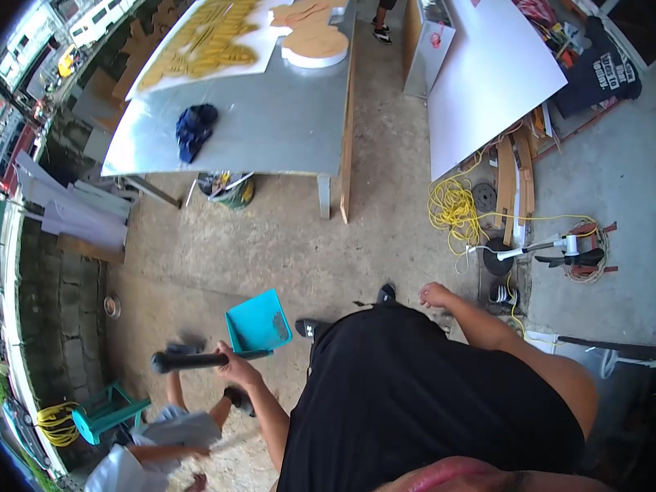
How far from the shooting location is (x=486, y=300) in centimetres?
146.7

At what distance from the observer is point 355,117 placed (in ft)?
5.823

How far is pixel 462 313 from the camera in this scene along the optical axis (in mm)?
524

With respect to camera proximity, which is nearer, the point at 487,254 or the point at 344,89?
the point at 344,89

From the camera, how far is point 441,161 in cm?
152.9

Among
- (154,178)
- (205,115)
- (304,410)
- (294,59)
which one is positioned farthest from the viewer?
(154,178)

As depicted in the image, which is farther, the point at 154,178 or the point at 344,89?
the point at 154,178

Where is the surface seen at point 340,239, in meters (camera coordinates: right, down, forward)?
(0.078, -0.042, 1.596)

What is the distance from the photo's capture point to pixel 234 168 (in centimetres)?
86.8

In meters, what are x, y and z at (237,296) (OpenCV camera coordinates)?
(-0.588, 0.325, 1.536)

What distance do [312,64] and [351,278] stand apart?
1218 millimetres

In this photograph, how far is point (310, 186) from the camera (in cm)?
163.8

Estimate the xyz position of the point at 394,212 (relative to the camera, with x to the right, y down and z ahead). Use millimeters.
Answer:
(449, -225, 1667)

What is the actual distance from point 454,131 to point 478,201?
1.896ft

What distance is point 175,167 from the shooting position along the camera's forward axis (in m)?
0.858

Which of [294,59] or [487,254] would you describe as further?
[487,254]

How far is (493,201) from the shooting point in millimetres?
1588

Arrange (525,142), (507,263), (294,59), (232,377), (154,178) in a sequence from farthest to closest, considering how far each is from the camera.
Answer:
(154,178) → (507,263) → (525,142) → (294,59) → (232,377)

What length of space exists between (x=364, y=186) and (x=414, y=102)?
3.041ft

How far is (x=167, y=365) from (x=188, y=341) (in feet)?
4.512

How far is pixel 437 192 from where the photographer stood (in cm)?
163.8

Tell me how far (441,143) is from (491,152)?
1.245ft

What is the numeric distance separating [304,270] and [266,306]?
0.617 meters
